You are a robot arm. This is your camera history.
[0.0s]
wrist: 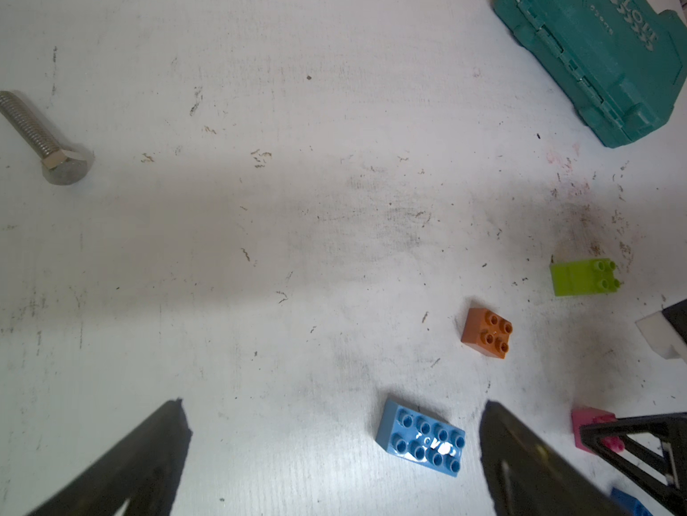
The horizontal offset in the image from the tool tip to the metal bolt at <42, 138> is 19.0 centimeters to the left.
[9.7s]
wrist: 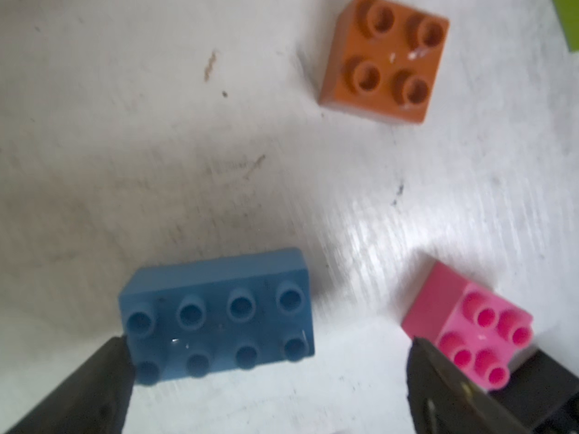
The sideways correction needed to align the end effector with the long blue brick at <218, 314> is 1.6 centimeters to the left.
